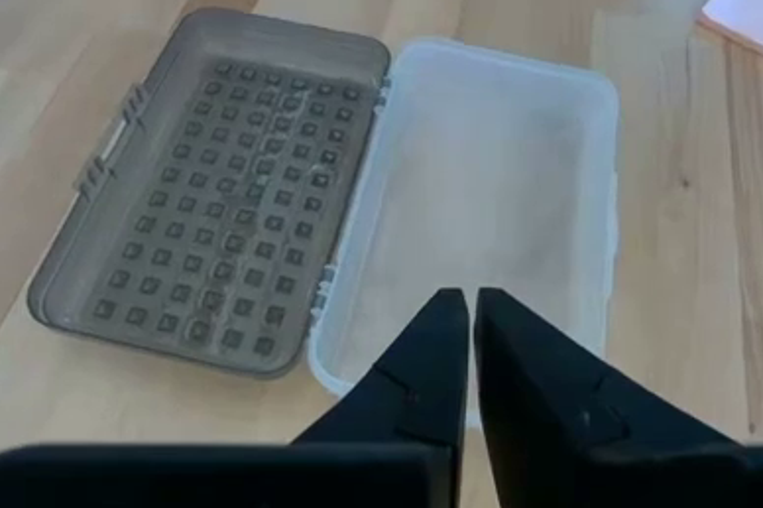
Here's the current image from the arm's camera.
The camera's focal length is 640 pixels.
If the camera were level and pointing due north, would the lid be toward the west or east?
west
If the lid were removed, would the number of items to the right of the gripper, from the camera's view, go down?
no
